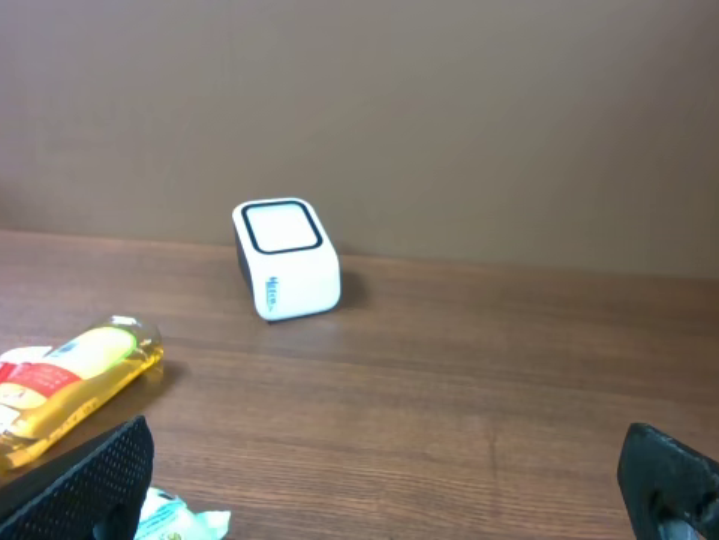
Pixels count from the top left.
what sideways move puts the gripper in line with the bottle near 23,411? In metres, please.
Left 0.229 m.
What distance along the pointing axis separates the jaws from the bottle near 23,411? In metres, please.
0.163 m.
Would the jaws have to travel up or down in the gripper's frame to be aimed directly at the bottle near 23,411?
Down.
